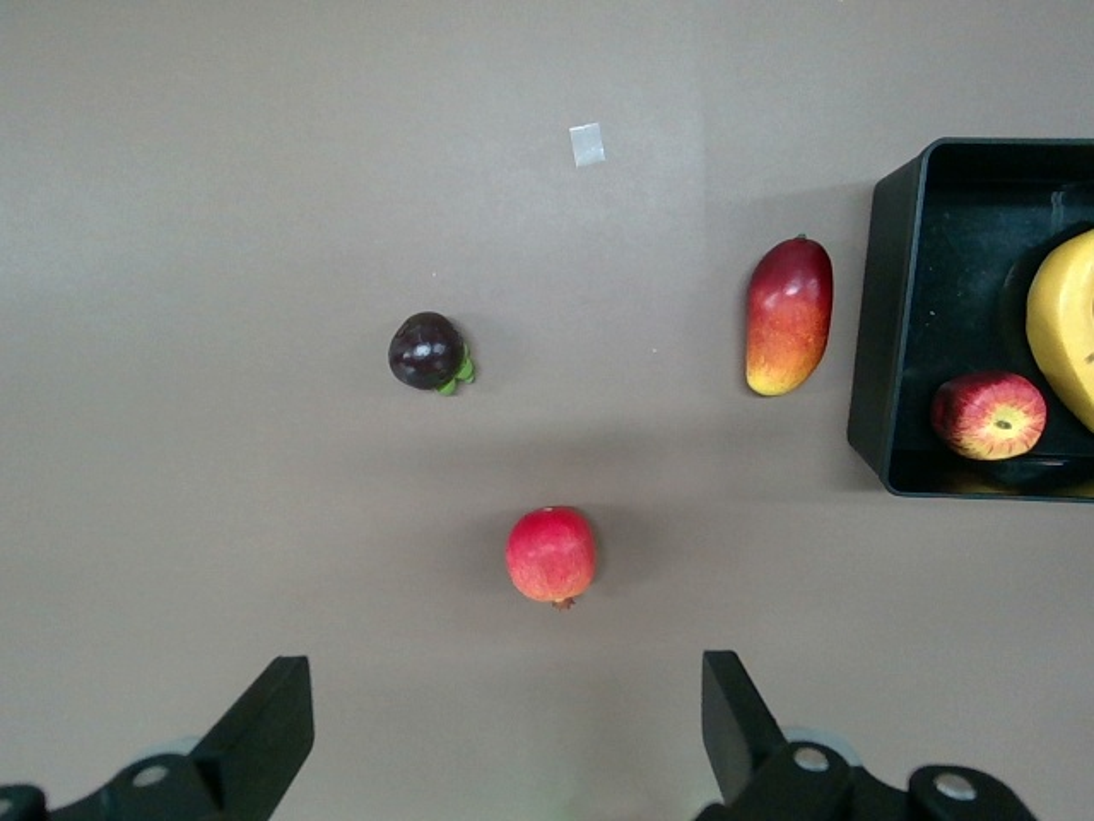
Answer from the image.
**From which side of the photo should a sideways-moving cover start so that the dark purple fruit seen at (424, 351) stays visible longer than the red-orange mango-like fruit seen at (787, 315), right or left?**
Right.

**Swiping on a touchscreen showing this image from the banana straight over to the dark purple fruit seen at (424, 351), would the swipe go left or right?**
Left.

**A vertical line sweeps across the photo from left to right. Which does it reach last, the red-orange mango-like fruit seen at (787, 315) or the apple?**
The apple.

